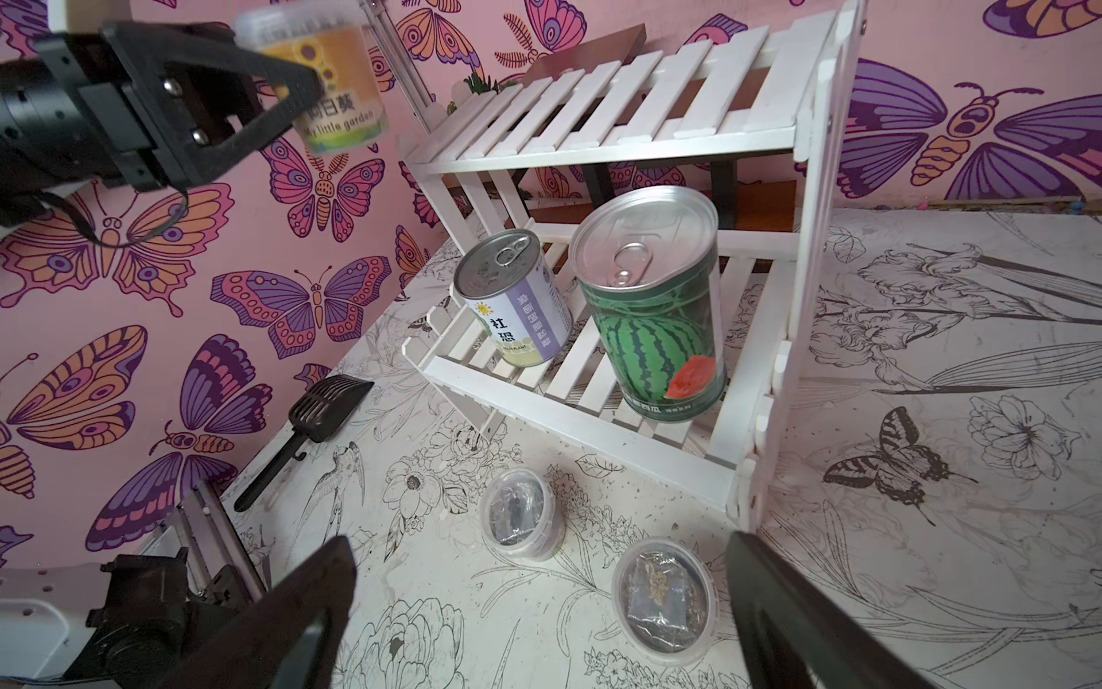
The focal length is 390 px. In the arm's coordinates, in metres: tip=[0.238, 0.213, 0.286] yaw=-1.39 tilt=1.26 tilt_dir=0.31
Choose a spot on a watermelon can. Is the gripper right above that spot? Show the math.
Watermelon can: pixel (644, 252)
Where the gripper would land: (684, 685)
Gap right in the picture ≈ 0.044 m (as if seen from straight overhead; perspective puts the point's pixel left of the landing spot)
Gap up in the picture ≈ 0.134 m
Picture right, in the arm's axes = (cos(yaw), sin(yaw)) = (cos(-1.39), sin(-1.39)) = (0.180, -0.984)
Picture up, in the arm's axes = (-sin(yaw), cos(yaw)) = (0.984, 0.180)
Move = gap right * picture right + gap up * picture up = 0.044 * (0.180, -0.984) + 0.134 * (0.984, 0.180) = (0.140, -0.019) m
Target = tip + move = (0.238, 0.213) + (0.140, -0.019) = (0.378, 0.194) m
Distance to move = sqrt(0.140^2 + (-0.019)^2) = 0.141 m
Lined up (within 0.02 m)? 0.141 >= 0.02, so no
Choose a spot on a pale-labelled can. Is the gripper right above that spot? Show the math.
Pale-labelled can: pixel (503, 276)
Where the gripper would land: (684, 685)
Gap right in the picture ≈ -0.057 m
Gap up in the picture ≈ 0.205 m
Picture right, in the arm's axes = (cos(yaw), sin(yaw)) = (cos(-1.39), sin(-1.39)) = (0.180, -0.984)
Picture up, in the arm's axes = (-sin(yaw), cos(yaw)) = (0.984, 0.180)
Move = gap right * picture right + gap up * picture up = -0.057 * (0.180, -0.984) + 0.205 * (0.984, 0.180) = (0.191, 0.093) m
Target = tip + move = (0.238, 0.213) + (0.191, 0.093) = (0.429, 0.306) m
Distance to move = sqrt(0.191^2 + 0.093^2) = 0.212 m
Lined up (within 0.02 m)? 0.212 >= 0.02, so no
